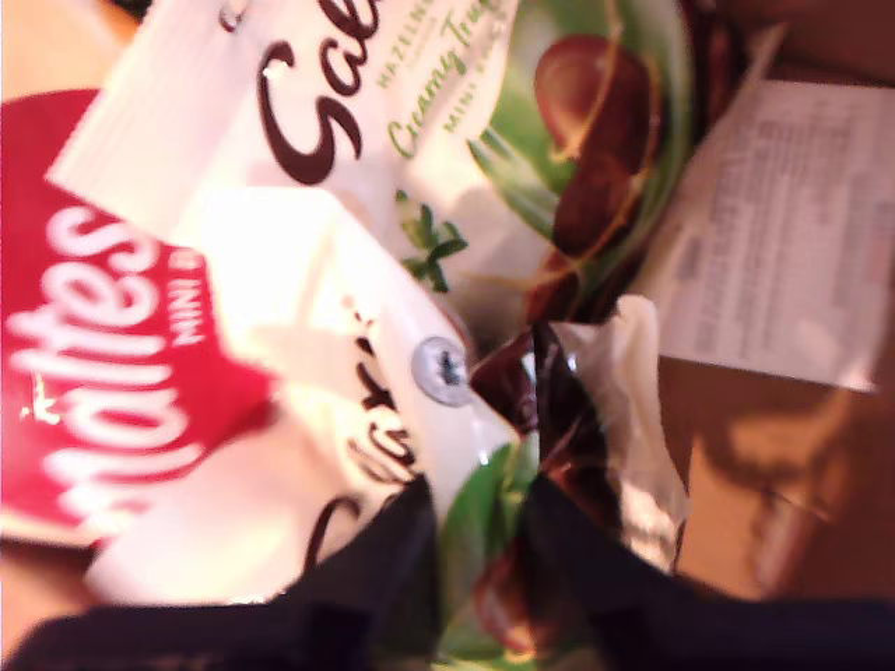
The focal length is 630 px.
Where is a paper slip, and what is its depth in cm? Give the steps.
Location: (785, 290)
Edge pixels: (767, 372), (817, 86)
Size in the image = √((817 − 767)² + (372 − 86)²) = 290 px
True size ≈ 7.9 cm
Distance from the camera = focal length × true size ÷ size in the image = 630 × 7.9 ÷ 290 = 17.2 cm
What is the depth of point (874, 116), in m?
0.169
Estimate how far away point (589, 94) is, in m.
0.137
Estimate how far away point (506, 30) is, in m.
0.134
